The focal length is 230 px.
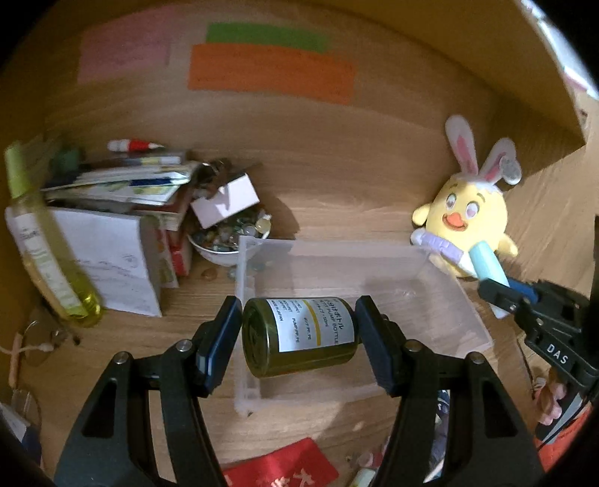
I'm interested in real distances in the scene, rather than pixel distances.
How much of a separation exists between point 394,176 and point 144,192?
357 millimetres

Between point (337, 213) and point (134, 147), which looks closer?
point (134, 147)

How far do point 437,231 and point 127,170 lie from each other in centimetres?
43.9

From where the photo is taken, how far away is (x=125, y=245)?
0.506 feet

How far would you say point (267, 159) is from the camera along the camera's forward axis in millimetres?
297

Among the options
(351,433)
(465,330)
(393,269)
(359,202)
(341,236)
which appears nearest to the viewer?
(351,433)

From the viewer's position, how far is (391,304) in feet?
0.961

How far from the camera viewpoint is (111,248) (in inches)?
6.03

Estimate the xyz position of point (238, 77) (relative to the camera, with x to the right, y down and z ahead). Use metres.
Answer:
(-0.073, -0.197, 0.217)

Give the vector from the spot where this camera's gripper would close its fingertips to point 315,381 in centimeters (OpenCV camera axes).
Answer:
(1.6, 10.4, 6.9)

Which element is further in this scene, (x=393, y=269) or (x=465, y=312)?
(x=393, y=269)

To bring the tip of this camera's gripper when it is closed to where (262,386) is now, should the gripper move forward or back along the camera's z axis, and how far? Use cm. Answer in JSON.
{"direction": "forward", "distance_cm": 5.6}

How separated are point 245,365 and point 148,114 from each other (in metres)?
0.300

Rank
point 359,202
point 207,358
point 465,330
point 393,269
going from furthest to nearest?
1. point 359,202
2. point 393,269
3. point 465,330
4. point 207,358

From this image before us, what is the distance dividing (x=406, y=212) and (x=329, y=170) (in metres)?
0.191

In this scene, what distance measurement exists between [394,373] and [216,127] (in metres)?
0.299

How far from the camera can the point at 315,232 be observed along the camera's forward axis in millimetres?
391

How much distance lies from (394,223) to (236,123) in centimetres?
33.0

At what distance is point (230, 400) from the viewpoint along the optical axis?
171 millimetres

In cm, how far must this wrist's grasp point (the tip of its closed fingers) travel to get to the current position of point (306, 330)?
3.6

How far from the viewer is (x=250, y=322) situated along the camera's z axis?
103mm

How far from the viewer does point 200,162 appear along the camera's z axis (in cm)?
27.4

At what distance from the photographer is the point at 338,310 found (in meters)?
0.110

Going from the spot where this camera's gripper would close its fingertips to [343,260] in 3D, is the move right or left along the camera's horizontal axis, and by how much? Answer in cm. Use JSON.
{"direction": "right", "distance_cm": 5.2}

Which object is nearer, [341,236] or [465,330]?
[465,330]

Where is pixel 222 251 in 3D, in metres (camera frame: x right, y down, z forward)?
(-0.087, 0.010, 0.249)

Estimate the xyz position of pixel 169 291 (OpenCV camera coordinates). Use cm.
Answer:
(-16.1, 6.0, 25.0)
